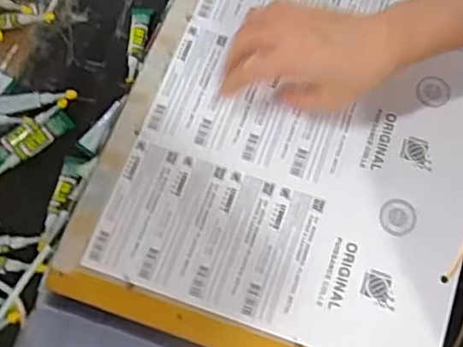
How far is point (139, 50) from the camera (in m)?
0.542
